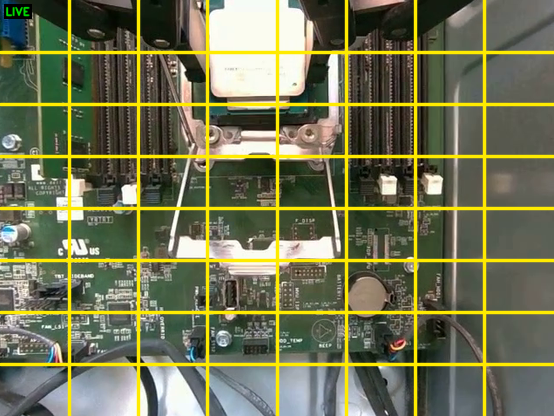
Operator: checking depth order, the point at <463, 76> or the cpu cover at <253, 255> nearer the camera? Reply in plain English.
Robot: That would be the cpu cover at <253, 255>.
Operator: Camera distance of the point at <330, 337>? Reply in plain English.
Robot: Estimated at 17.4 centimetres.
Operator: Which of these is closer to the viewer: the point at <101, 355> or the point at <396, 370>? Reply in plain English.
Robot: That would be the point at <101, 355>.
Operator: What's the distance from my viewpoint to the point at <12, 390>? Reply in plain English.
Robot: The point at <12, 390> sits about 18.1 centimetres away.
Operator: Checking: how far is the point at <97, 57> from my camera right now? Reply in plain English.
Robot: It's 16.0 centimetres away.
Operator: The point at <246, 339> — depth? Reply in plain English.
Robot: It's 17.3 centimetres away.
